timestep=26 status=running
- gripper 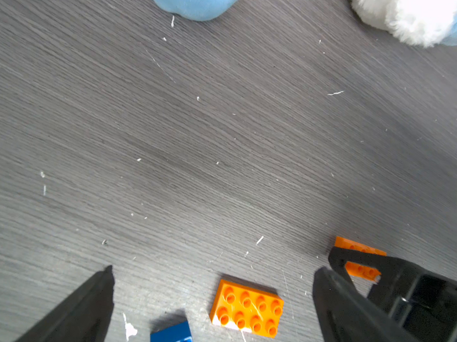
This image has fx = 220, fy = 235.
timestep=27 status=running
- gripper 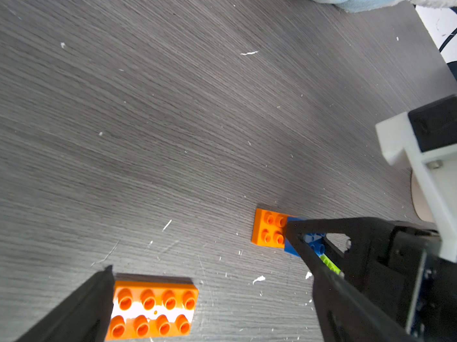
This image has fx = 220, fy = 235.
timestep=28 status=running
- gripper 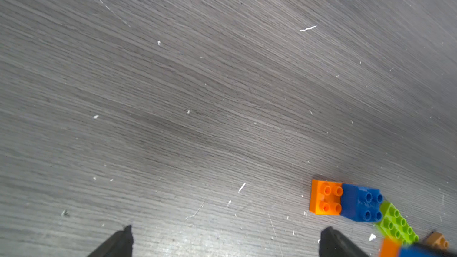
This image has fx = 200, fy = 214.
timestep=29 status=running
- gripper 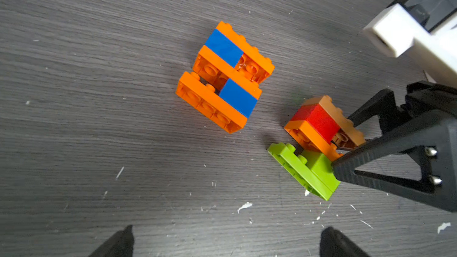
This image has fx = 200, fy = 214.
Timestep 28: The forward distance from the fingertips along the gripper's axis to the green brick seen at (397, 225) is 106 mm.
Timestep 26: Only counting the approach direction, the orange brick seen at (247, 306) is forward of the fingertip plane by 51 mm.
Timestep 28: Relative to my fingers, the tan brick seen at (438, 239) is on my right.
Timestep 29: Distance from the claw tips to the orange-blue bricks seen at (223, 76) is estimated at 123 mm.
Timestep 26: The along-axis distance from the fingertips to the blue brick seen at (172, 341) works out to 26 mm.
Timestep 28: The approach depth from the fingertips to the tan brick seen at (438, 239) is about 119 mm.
